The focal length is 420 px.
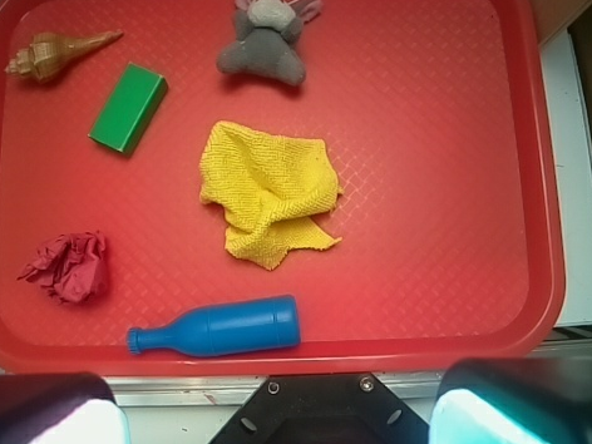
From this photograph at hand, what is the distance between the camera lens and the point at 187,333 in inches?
9.93

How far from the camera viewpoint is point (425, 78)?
1.019 ft

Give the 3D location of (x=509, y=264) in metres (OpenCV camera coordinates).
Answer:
(0.150, 0.029, 0.294)

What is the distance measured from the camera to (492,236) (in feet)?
0.97

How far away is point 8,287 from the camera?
27.5 centimetres

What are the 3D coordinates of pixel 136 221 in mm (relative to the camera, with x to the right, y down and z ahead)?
(-112, -1, 285)

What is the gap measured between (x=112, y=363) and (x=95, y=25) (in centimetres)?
25.2

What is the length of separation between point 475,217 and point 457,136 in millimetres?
60

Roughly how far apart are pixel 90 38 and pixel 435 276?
0.999 feet

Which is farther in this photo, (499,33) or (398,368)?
(499,33)

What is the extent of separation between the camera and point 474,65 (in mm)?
314

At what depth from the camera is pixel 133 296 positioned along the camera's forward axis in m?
0.28

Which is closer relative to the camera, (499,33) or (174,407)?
(174,407)

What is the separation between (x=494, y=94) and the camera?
0.31 m

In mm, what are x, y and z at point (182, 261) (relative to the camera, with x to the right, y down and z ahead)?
(-78, 27, 282)

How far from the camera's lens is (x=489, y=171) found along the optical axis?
303 millimetres

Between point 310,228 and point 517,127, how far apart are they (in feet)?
0.56

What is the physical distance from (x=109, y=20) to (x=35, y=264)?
0.637 feet

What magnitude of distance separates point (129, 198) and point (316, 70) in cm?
16.4

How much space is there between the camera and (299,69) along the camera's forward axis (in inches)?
11.05
